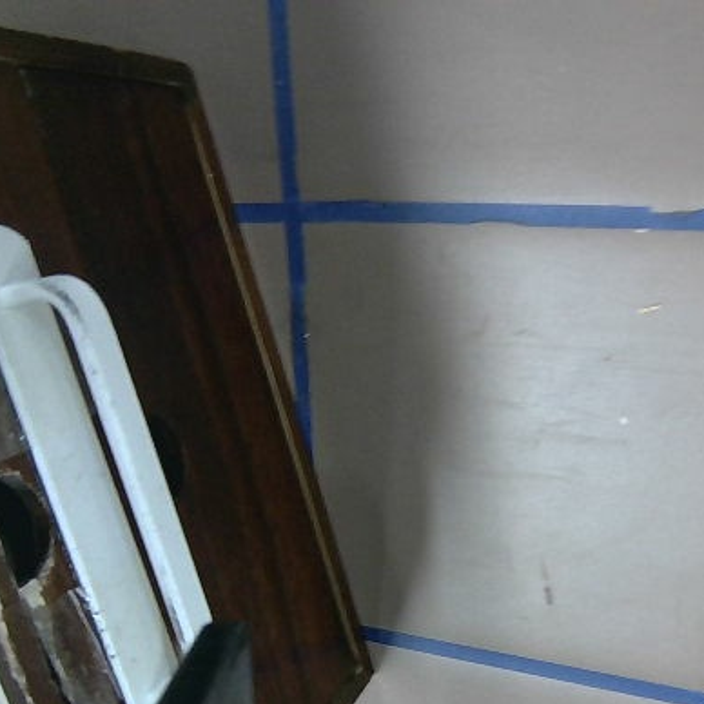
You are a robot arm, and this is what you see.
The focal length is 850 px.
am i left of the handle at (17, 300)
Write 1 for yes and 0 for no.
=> 0
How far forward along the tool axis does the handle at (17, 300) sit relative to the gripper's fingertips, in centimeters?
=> 13.7 cm
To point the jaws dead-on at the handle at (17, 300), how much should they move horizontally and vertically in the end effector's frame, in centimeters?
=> left by 15.7 cm, up by 5.6 cm
